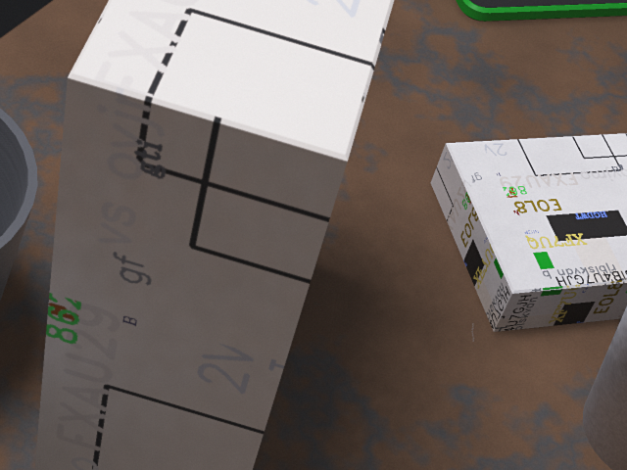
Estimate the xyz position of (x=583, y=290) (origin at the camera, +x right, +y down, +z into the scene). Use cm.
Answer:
(10.3, 2.1, 51.9)

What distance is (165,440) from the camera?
0.358 m

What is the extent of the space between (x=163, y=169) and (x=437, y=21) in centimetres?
38.4

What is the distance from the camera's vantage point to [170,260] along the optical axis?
306 mm

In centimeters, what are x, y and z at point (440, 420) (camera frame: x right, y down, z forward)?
(4.6, 6.8, 49.3)

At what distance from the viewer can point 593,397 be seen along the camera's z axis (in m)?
0.495

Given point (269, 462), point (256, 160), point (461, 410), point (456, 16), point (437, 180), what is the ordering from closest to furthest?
1. point (256, 160)
2. point (269, 462)
3. point (461, 410)
4. point (437, 180)
5. point (456, 16)

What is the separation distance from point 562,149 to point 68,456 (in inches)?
10.82

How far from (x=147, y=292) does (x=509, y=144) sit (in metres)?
0.278

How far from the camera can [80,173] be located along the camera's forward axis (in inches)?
11.50

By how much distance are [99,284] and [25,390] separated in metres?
0.163

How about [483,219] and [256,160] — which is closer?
[256,160]

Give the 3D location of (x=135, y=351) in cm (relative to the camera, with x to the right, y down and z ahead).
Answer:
(-4.4, 2.9, 33.3)

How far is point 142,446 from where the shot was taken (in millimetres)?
363

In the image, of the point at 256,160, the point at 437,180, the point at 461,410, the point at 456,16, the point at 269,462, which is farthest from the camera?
the point at 456,16

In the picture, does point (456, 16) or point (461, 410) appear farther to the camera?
point (456, 16)

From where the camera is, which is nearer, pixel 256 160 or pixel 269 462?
pixel 256 160

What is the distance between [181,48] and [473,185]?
27.3 centimetres

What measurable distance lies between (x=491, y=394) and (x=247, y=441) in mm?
176

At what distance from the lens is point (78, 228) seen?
305 millimetres

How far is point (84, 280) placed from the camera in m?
0.318

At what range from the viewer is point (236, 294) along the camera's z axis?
0.310m

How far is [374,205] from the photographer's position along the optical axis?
55.8cm
